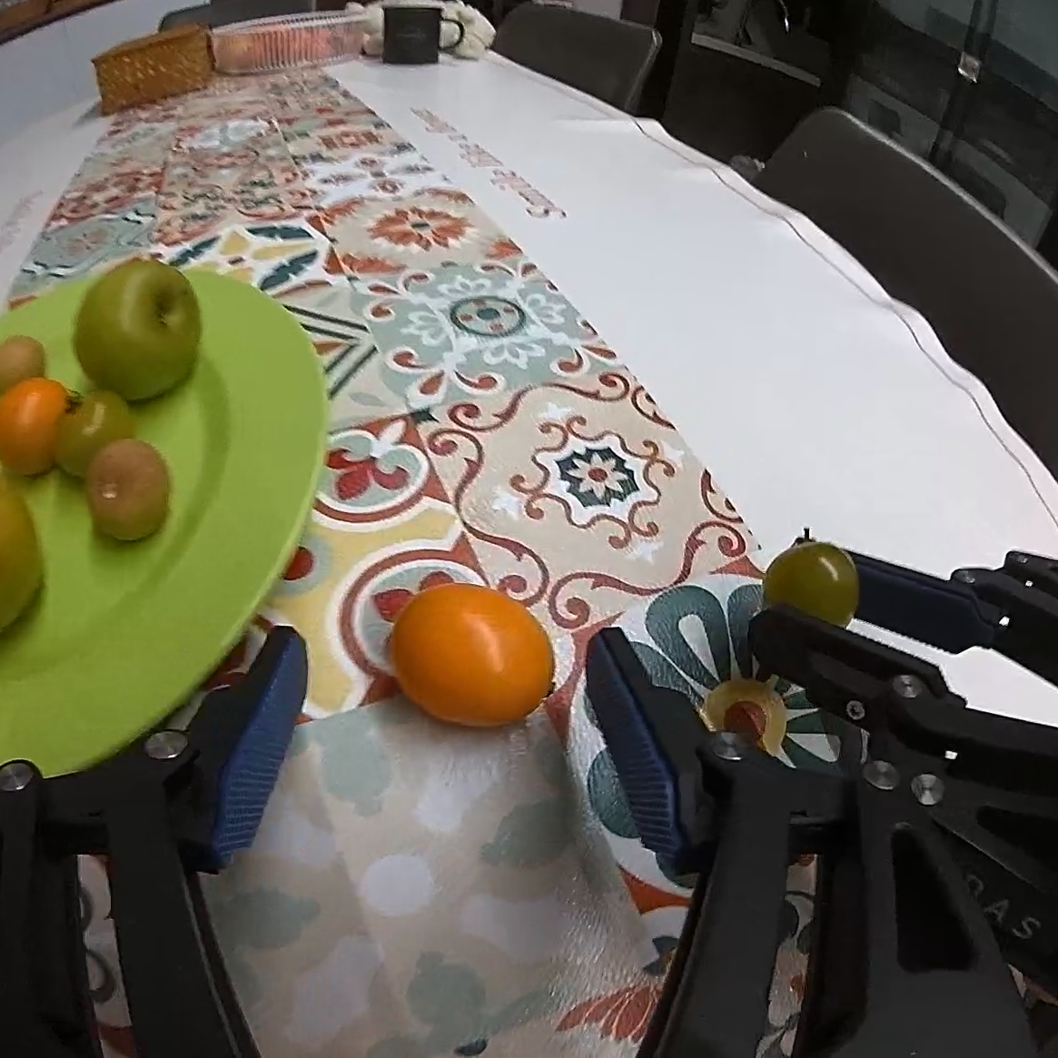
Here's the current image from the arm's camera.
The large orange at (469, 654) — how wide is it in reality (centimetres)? Approximately 4 cm.
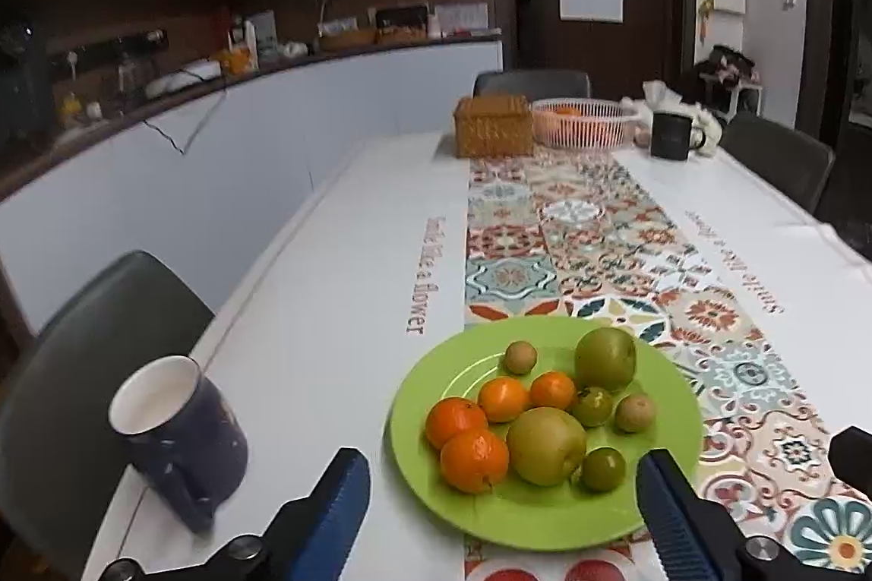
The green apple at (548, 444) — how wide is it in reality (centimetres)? Approximately 5 cm.
